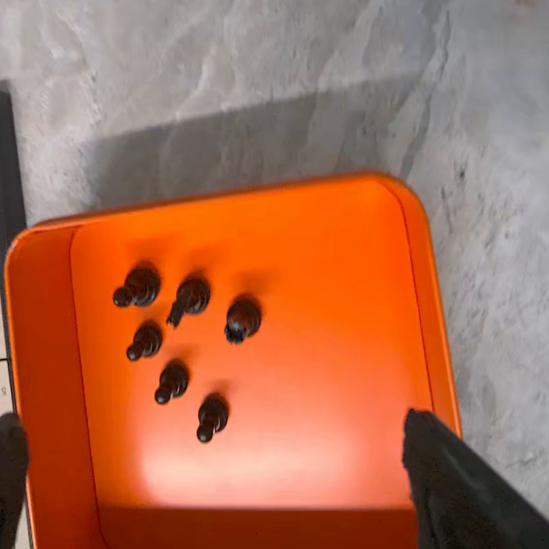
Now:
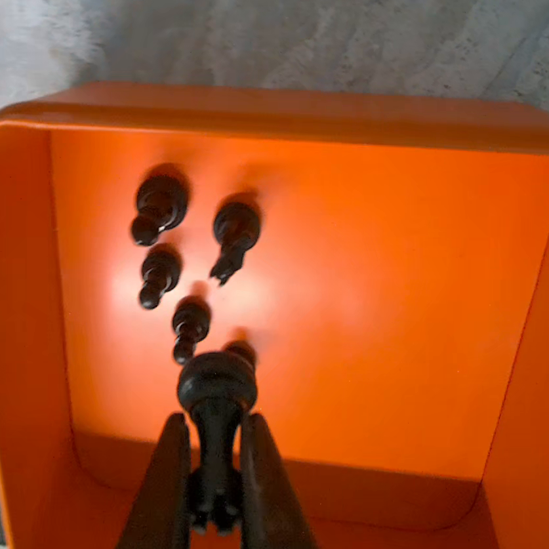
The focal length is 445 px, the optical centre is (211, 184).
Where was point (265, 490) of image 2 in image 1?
on the gripper
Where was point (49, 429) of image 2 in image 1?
[74, 487]
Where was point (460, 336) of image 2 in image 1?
[378, 358]
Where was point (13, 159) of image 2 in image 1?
[43, 264]
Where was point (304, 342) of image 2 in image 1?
[261, 385]
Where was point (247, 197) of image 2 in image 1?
[198, 274]
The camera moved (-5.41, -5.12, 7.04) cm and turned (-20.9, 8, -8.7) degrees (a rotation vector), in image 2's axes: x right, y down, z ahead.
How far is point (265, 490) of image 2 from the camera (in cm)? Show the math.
Same point in image 1: it moves with the camera, so can't triangulate
Depth by eye ≈ 7.3 cm
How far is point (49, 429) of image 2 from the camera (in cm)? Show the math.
Same point in image 1: (74, 487)
Lens distortion: small, but non-square pixels can throw off triangulation
Depth by eye ≈ 18.2 cm
